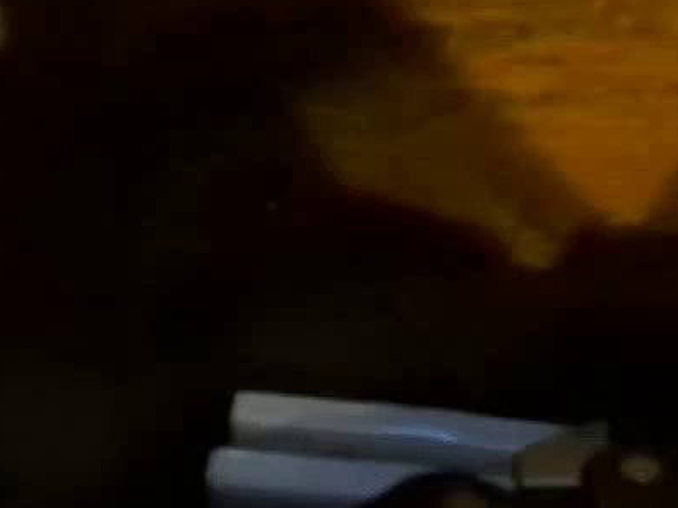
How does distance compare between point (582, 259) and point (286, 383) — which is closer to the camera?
point (582, 259)

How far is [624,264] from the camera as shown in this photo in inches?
6.12

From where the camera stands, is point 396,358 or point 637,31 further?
point 396,358

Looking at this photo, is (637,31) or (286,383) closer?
(637,31)

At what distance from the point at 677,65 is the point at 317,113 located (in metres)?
0.041

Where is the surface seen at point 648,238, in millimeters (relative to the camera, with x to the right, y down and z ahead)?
(38, -2, 152)

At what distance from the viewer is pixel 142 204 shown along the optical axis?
0.158 metres

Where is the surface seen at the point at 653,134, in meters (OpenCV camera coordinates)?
(0.036, -0.014, 0.141)

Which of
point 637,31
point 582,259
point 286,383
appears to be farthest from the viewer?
point 286,383

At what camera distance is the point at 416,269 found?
6.34 inches

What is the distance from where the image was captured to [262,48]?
5.50 inches

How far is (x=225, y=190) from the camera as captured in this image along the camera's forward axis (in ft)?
0.510

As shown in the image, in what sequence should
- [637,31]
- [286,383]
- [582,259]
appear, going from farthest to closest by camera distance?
[286,383], [582,259], [637,31]

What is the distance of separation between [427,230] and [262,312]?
0.091ft

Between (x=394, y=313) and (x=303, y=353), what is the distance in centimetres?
1.5

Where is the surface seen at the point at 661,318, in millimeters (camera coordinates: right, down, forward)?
(42, 8, 161)

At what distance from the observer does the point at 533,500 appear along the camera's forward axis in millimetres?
129

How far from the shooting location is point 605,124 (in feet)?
0.463

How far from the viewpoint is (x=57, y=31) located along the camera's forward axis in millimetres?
130

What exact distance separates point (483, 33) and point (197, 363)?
0.222 ft

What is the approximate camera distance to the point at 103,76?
144mm

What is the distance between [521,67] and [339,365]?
0.056m

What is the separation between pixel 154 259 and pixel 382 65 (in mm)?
44
